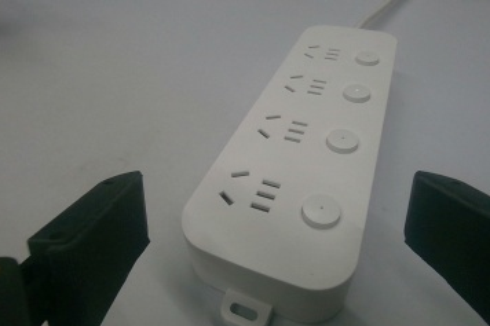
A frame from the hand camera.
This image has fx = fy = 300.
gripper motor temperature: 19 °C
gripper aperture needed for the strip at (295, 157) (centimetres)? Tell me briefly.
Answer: It measures about 6.6 cm.
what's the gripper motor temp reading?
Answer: The gripper motor temperature reads 19 °C.
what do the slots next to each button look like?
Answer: Each group has two angled slots in a V-like layout plus three short parallel slots.
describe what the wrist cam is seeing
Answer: A white power strip with four outlet groups and four round buttons lies on a plain pale surface, with a cord leaving its far end. Two dark gripper fingers show at the left and right edges, open on either side of the strip.
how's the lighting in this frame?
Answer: Dim and soft, a bit grayish
